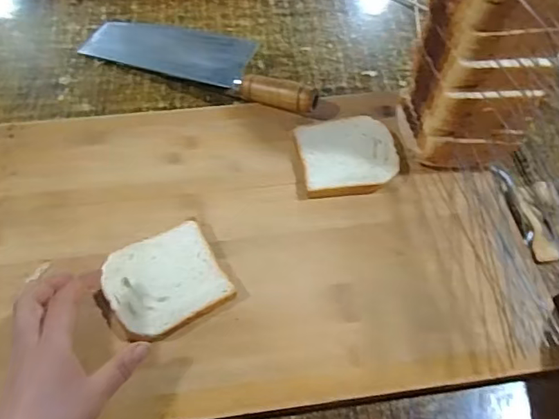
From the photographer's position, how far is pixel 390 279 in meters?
0.48

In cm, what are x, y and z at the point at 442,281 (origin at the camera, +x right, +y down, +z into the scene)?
(15.2, 6.8, 48.4)

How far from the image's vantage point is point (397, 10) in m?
0.73

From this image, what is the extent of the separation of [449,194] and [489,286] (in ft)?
0.34

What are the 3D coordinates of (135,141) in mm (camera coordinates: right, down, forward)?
(-158, -75, 562)

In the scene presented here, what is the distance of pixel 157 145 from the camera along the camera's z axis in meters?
0.56

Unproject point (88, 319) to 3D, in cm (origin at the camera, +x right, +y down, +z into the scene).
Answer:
(-16.9, 9.8, 45.4)

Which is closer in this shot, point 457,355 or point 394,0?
point 457,355

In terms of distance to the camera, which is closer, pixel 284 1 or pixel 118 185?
pixel 118 185

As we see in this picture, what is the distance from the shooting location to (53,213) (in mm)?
514

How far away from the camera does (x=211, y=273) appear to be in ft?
1.53

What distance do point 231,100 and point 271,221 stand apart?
19.4cm

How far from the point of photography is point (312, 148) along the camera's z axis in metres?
0.55

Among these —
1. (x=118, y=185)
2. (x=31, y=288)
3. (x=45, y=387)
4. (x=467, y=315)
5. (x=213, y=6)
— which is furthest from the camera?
(x=213, y=6)

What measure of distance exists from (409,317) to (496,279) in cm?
9.8

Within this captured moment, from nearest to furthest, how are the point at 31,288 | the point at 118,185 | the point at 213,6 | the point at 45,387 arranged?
the point at 45,387
the point at 31,288
the point at 118,185
the point at 213,6

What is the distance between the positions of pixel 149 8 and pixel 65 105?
0.662ft

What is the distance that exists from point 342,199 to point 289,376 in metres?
0.19

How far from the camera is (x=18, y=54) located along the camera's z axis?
2.163ft

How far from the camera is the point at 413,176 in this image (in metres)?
0.55

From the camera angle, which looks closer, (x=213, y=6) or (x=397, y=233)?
(x=397, y=233)

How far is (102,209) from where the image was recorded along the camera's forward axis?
0.52 m

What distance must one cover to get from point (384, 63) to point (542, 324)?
37.3 centimetres
